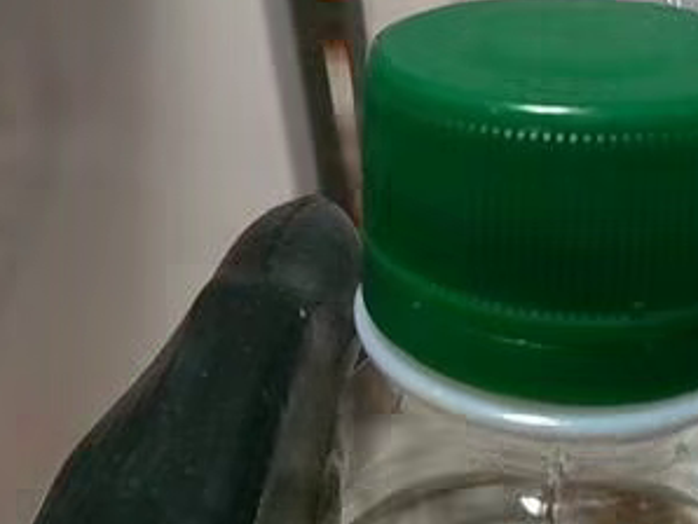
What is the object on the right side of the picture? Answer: A bottle with a screw cap
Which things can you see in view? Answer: A green-capped clear bottle and a dark gripper finger
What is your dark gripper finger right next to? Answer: It is next to the green cap of a clear bottle.
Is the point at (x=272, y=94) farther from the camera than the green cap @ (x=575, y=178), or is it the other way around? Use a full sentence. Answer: Of the two, the point at (x=272, y=94) and the green cap @ (x=575, y=178), the farther is the point at (x=272, y=94).
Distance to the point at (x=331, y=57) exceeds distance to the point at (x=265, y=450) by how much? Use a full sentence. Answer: Compared with the point at (x=265, y=450), the point at (x=331, y=57) is farther from the lens by 28.5 cm.
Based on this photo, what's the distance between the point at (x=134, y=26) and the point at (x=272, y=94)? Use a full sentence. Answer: Going straight from the point at (x=134, y=26) to the point at (x=272, y=94) covers 6.1 cm.
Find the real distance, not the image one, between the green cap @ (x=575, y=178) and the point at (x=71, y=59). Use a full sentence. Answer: The actual distance between the green cap @ (x=575, y=178) and the point at (x=71, y=59) is close to 35.6 cm.
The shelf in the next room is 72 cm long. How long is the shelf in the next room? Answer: 72 cm
